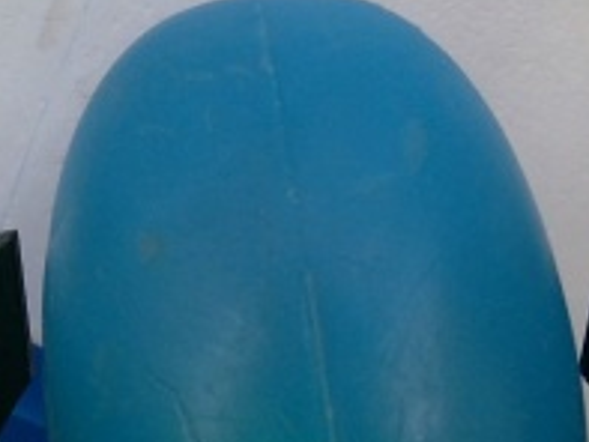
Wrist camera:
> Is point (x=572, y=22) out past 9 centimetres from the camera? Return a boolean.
true
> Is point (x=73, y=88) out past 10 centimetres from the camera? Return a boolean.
true
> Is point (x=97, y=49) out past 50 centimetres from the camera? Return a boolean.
false
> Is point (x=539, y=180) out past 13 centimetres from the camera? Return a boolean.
true
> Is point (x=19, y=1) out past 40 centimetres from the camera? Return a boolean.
false
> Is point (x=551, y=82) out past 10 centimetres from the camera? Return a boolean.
true
